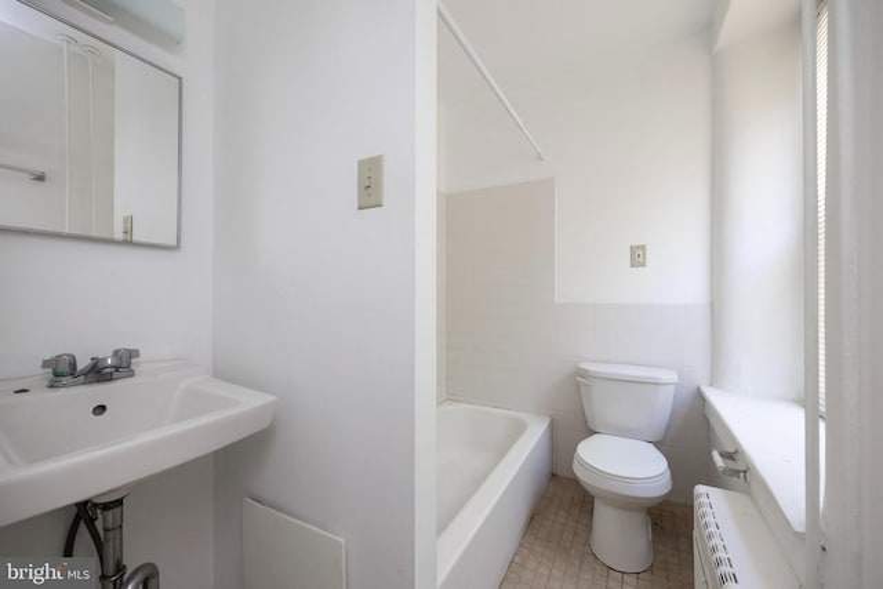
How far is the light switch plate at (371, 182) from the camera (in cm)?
73.6
